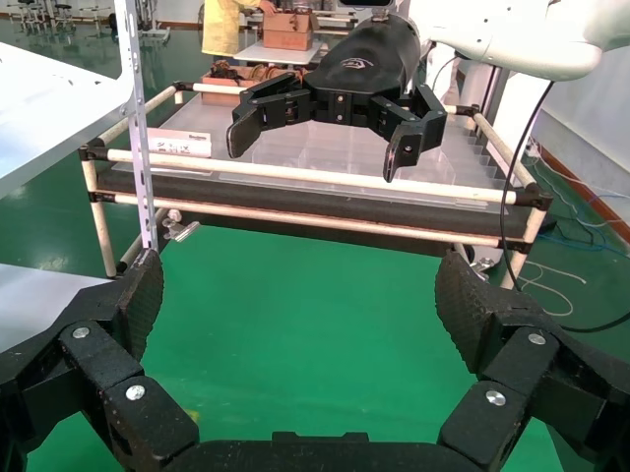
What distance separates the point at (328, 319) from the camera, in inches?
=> It's 26.0 inches away.
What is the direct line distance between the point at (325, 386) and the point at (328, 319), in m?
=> Roughly 0.125 meters.
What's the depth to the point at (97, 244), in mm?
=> 2100 millimeters, roughly.
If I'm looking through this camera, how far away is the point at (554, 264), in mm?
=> The depth is 2290 millimeters.
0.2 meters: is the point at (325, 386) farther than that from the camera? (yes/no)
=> Yes
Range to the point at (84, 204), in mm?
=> 2392 millimeters from the camera.
